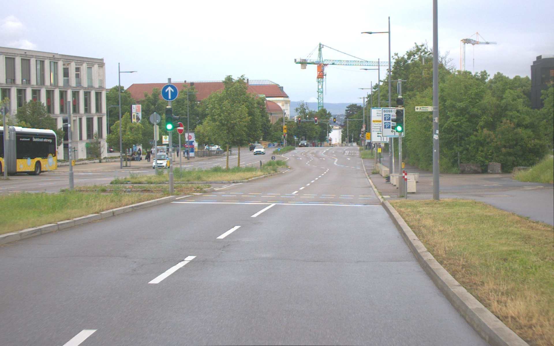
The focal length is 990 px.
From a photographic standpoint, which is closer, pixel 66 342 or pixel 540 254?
pixel 66 342

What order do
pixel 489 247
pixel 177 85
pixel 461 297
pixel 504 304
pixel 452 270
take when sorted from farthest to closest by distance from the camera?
pixel 177 85, pixel 489 247, pixel 452 270, pixel 461 297, pixel 504 304

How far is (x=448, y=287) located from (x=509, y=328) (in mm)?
2973

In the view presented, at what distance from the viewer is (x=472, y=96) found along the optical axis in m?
69.3

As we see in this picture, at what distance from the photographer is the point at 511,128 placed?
218ft

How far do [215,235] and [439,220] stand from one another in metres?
5.29

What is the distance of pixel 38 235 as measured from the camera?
56.2 ft

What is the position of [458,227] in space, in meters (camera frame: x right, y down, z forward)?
(3.42, 1.07, 18.42)

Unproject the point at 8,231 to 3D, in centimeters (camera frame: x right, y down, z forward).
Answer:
(-439, 102, 1628)

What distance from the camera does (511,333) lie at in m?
7.77

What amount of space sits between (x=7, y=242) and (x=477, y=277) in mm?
7865

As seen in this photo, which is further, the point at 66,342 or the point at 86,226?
the point at 86,226

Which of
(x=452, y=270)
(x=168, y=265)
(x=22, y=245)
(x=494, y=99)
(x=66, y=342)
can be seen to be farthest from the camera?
(x=494, y=99)

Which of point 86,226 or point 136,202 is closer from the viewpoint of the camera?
point 86,226

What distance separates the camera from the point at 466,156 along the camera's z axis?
68.9m

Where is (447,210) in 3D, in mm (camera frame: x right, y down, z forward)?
(4065, 968, 23294)

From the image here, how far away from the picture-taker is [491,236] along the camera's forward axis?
16.0 metres

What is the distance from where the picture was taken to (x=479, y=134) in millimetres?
68167

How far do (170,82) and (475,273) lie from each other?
80.7 feet

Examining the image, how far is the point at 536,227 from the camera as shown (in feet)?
57.3

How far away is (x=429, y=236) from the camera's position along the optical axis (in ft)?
54.4

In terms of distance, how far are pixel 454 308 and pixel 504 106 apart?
66449mm

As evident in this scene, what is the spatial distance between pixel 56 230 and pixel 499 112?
174 feet
